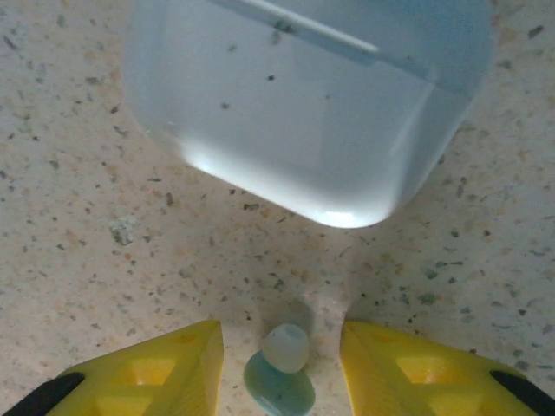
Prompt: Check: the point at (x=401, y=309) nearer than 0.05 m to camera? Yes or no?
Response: No

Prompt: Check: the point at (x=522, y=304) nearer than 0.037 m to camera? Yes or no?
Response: No

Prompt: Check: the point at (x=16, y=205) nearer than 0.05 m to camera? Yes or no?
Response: No

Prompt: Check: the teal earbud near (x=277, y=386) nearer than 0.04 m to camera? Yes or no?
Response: No

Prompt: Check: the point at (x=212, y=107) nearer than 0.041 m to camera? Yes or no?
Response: No

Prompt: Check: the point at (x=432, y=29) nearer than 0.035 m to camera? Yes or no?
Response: No

